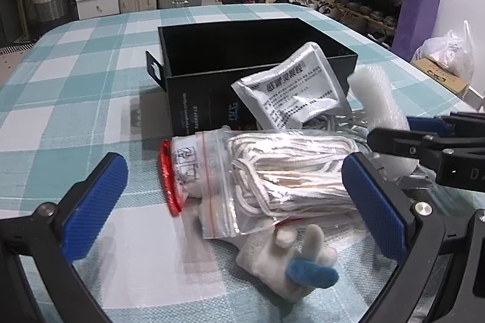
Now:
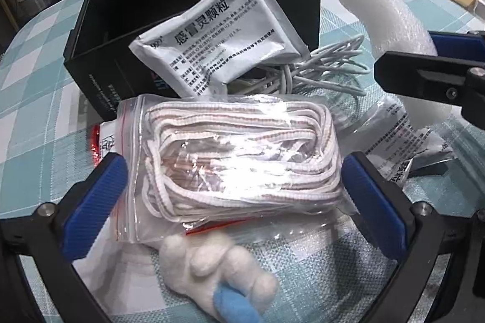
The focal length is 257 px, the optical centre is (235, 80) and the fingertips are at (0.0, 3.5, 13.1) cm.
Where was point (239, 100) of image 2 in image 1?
[313, 135]
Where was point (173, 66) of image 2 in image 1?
[264, 106]
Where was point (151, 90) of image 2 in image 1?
[225, 121]
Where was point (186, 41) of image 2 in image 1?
[272, 90]
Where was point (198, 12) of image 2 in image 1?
[285, 71]
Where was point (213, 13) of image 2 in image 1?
[292, 73]
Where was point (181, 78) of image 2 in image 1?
[269, 116]
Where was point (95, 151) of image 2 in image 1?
[165, 159]
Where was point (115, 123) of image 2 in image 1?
[192, 139]
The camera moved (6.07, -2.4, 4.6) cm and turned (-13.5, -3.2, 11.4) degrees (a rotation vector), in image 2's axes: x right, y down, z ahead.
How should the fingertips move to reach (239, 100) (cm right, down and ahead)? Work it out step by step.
In image 1: (313, 135)
Lens distortion: small
Corrected for the turn = (313, 135) rotated by (13.5, 3.2, -11.4) degrees = (331, 57)
Parallax in x = 331 - 239 = 92 px
Pixels from centre = 331 - 235 = 96 px
Depth = (focal length · move right - pixels from centre · move ahead) / parallax = (257 · 6.07 - 96 · 4.6) / 92 = (1559.99 - 441.6) / 92 = 1118.39 / 92 = 12.2 cm
Right of the camera = (x - centre x) · depth / focal length = (239 - 235) · 12.2 / 257 = 0.2 cm
Down from the camera = (y - centre y) · depth / focal length = (100 - 80) · 12.2 / 257 = 0.9 cm
From the fingertips = (right, down, depth) - fingertips = (0.2, 0.9, 12.2) - (0.0, 3.5, 13.1) = (0.2, -2.6, -0.9) cm
Between the fingers? no
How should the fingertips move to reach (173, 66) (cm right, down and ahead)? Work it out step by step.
In image 1: (264, 106)
Lens distortion: small
Corrected for the turn = (264, 106) rotated by (13.5, 3.2, -11.4) degrees = (277, 38)
Parallax in x = 277 - 173 = 104 px
Pixels from centre = 277 - 235 = 42 px
Depth = (focal length · move right - pixels from centre · move ahead) / parallax = (257 · 6.07 - 42 · 4.6) / 104 = (1559.99 - 193.2) / 104 = 1366.79 / 104 = 13.1 cm
Right of the camera = (x - centre x) · depth / focal length = (173 - 235) · 13.1 / 257 = -3.2 cm
Down from the camera = (y - centre y) · depth / focal length = (66 - 80) · 13.1 / 257 = -0.7 cm
From the fingertips = (right, down, depth) - fingertips = (-3.2, -0.7, 13.1) - (0.0, 3.5, 13.1) = (-3.2, -4.2, 0.0) cm
Between the fingers? no
